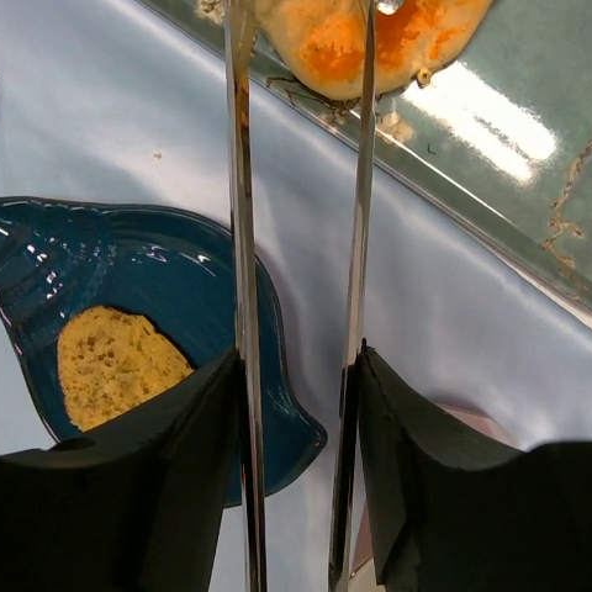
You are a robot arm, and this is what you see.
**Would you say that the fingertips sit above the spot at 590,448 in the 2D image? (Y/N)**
Y

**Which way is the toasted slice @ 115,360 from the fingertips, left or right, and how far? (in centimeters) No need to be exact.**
left: 10 centimeters

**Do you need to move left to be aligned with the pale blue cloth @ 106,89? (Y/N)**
Y

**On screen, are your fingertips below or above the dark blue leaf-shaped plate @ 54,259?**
below

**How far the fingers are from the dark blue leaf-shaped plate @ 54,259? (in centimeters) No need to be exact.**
about 16 centimeters

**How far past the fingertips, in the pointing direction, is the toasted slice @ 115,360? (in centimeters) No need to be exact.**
about 5 centimeters

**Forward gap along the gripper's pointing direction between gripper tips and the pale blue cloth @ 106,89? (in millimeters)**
about 155 millimeters

